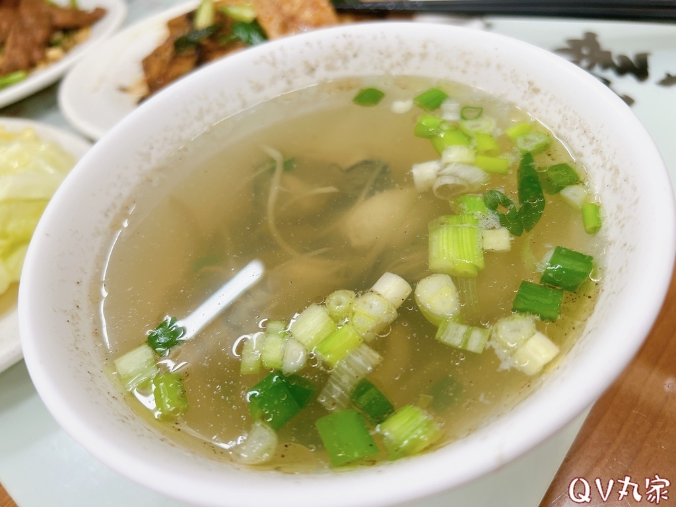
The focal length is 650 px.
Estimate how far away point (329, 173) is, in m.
0.16
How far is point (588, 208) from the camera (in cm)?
13.0
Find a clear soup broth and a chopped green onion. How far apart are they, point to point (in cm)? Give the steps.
Clear soup broth: pixel (346, 239), depth ≈ 14.9 cm
Chopped green onion: pixel (529, 193), depth ≈ 14.0 cm
Offset across the image ≈ 4.1 cm
Depth offset = 14.9 - 14.0 = 0.9 cm
Total distance = √(offset across the image² + depth offset²) = √(4.1² + 0.9²) = 4.2 cm
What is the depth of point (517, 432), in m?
0.09
